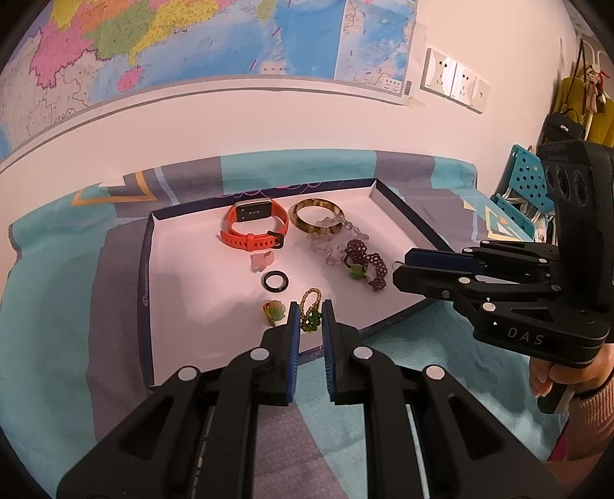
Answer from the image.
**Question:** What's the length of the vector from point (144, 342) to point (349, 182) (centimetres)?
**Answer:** Around 28.9 centimetres, point to point.

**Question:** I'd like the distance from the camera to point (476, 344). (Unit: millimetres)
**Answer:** Maybe 176 millimetres.

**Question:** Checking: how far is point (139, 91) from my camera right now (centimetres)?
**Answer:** I'd say 18.3 centimetres.

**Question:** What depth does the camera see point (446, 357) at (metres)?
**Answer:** It's roughly 0.168 metres from the lens.

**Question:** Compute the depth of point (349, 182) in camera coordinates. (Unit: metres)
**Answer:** 0.304 metres from the camera.

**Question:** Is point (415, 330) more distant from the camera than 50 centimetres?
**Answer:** No

